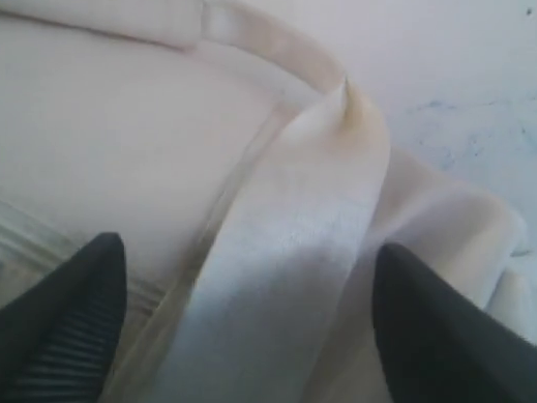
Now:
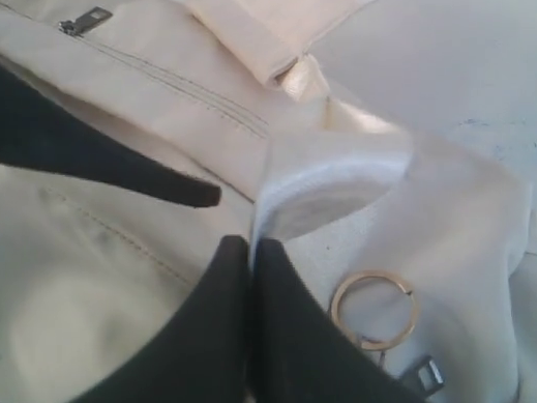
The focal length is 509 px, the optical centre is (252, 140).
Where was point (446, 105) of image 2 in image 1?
[399, 83]
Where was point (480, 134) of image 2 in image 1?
[447, 121]
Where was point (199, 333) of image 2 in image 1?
on the gripper
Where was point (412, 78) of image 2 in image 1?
[352, 49]
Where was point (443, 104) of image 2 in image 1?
[395, 82]
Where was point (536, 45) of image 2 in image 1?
out of view
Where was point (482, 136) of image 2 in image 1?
[450, 124]
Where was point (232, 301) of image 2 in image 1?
on the gripper
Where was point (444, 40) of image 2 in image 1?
out of view
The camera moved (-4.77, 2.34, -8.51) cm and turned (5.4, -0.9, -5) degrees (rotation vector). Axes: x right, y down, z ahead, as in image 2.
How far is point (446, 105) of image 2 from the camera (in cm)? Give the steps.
In image 1: (399, 83)
Lens distortion: small
Corrected for the turn = (399, 83) rotated by (-5.4, 0.9, 5) degrees = (409, 144)
Parallax in y = 144 - 105 = 39 px
Pixels from centre = 144 - 140 = 4 px
Depth = (focal length · move down - pixels from centre · move ahead) / parallax = (509 · 2.34 - 4 · (-8.51)) / 39 = (1191.06 - (-34.04)) / 39 = 1225.1 / 39 = 31.4 cm
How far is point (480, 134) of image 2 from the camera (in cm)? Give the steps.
In image 1: (447, 121)
Lens distortion: small
Corrected for the turn = (447, 121) rotated by (-5.4, 0.9, 5) degrees = (456, 187)
Parallax in y = 187 - 134 = 53 px
Pixels from centre = 187 - 140 = 47 px
Depth = (focal length · move down - pixels from centre · move ahead) / parallax = (509 · 2.34 - 47 · (-8.51)) / 53 = (1191.06 - (-399.97)) / 53 = 1591.03 / 53 = 30.0 cm
